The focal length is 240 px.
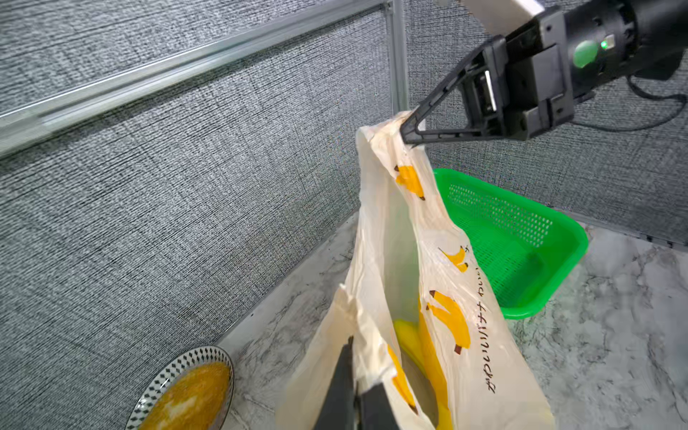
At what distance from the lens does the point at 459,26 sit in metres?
0.57

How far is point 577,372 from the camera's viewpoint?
382 mm

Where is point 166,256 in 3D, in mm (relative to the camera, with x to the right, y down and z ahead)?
(-353, 67, 457)

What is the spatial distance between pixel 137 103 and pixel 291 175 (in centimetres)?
30.0

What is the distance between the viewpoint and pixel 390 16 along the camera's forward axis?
0.63 metres

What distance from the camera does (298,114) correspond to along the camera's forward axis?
21.95 inches

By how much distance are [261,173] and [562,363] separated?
651 mm

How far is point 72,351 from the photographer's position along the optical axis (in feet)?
1.31

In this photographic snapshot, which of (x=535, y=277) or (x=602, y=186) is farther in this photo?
(x=602, y=186)

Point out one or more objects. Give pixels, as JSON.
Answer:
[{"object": "plain yellow banana", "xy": [407, 337]}]

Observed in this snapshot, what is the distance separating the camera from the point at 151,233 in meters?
0.43

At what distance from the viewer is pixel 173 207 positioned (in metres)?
0.44

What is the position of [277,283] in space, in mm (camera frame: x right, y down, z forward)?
(-197, 160, 637)

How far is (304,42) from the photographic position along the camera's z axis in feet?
1.69

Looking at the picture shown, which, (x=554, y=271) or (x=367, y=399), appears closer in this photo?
(x=367, y=399)

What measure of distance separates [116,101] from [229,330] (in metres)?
0.46

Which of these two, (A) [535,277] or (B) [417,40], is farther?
(B) [417,40]

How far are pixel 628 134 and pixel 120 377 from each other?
110.1cm
